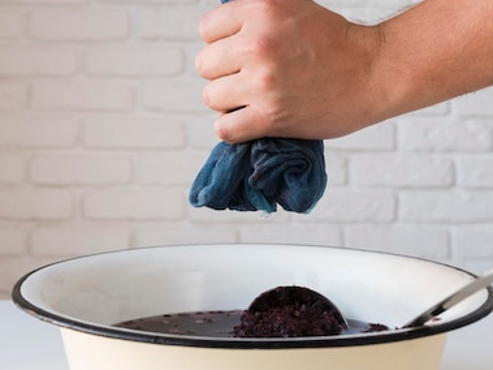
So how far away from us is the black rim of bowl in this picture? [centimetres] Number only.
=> 95.1
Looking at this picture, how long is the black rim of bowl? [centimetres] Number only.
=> 29.5
